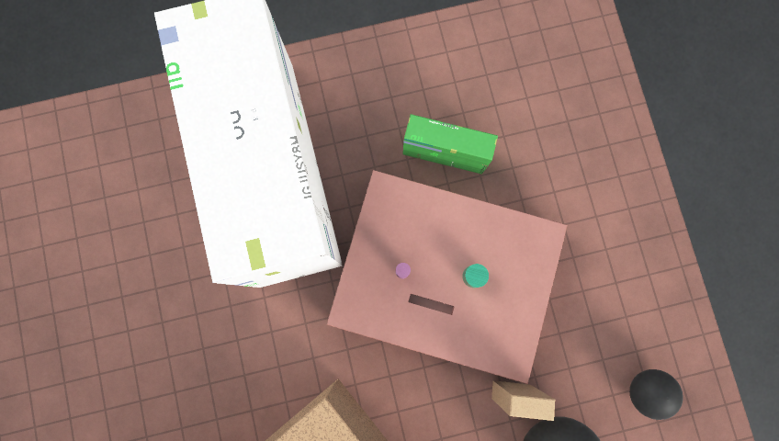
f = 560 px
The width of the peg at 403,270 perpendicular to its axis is 1 cm.
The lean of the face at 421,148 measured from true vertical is 0°.
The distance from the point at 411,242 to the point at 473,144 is 9 cm.
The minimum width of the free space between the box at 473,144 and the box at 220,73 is 8 cm.
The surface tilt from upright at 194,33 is 90°.
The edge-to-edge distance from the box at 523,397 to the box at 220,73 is 16 cm.
